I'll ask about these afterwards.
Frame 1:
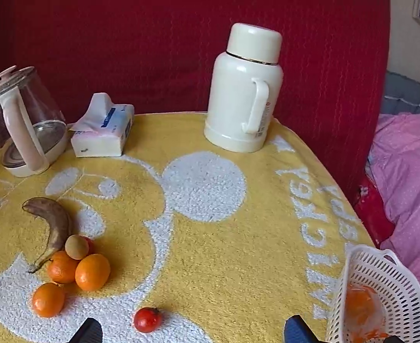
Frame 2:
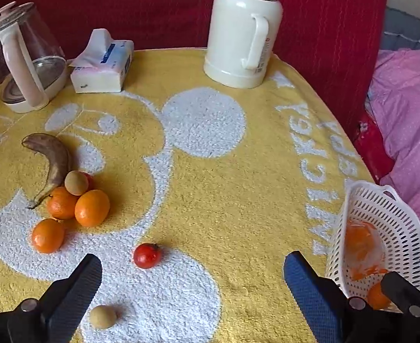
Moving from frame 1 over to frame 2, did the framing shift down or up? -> down
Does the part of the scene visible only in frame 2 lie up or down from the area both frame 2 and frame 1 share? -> down
